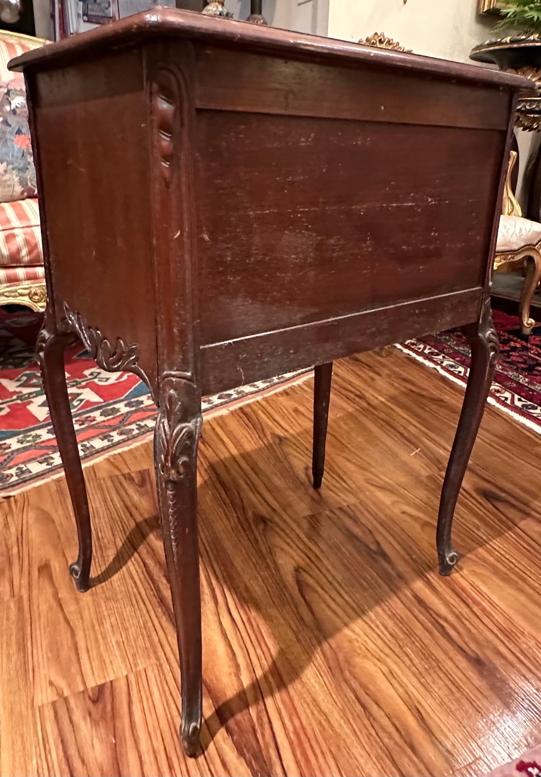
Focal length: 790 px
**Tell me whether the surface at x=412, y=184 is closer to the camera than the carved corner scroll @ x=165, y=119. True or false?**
False.

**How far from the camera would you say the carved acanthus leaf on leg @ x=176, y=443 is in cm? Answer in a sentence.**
From the viewpoint of this photo, the carved acanthus leaf on leg @ x=176, y=443 is 75.0 cm away.

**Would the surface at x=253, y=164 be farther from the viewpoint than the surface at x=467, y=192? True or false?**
False.

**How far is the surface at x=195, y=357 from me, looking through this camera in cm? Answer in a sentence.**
The scene depth at the surface at x=195, y=357 is 74.7 cm.

